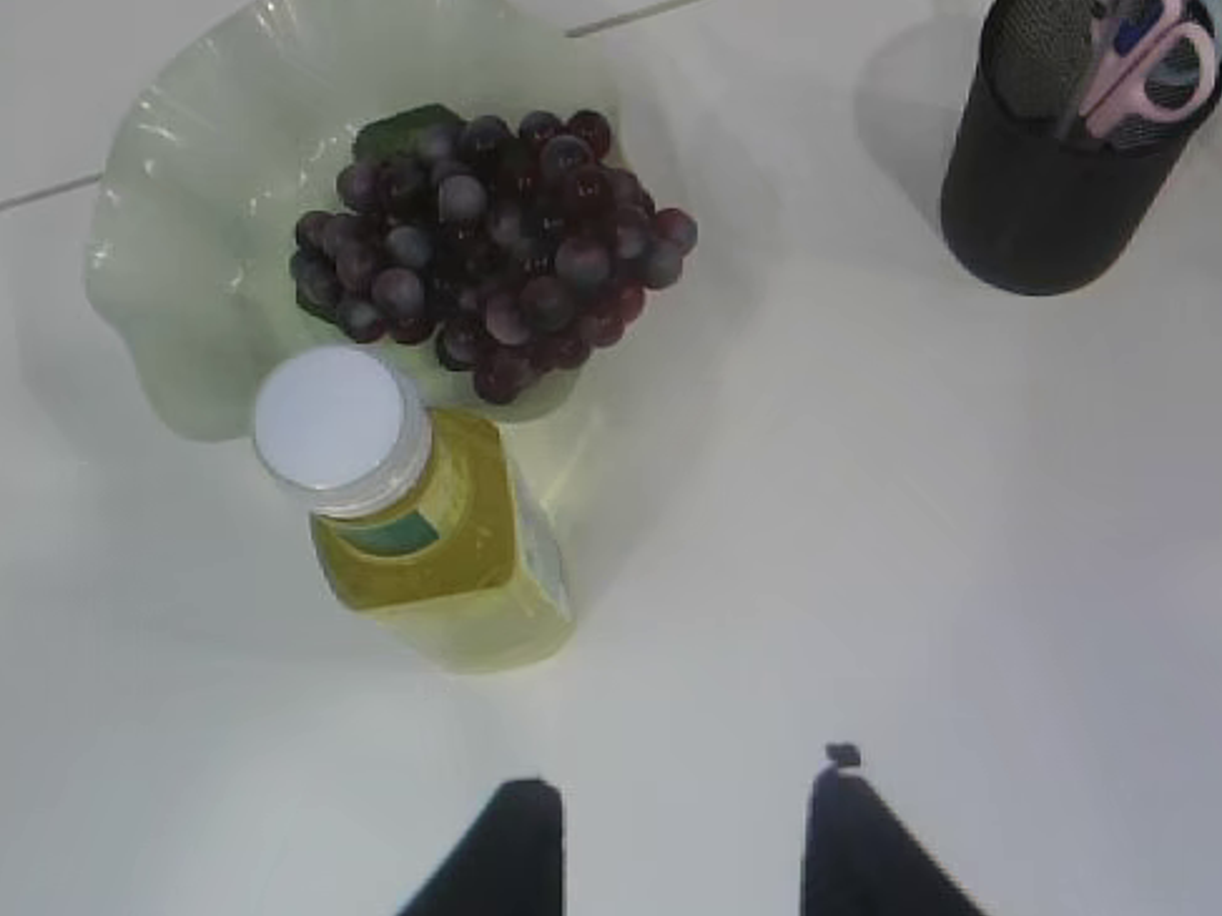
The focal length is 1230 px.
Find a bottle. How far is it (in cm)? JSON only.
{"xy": [432, 540], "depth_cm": 34.9}
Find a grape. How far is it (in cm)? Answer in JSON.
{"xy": [588, 126], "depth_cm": 46.1}
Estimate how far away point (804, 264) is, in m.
0.525
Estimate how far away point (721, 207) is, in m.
0.536
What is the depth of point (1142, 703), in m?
0.461
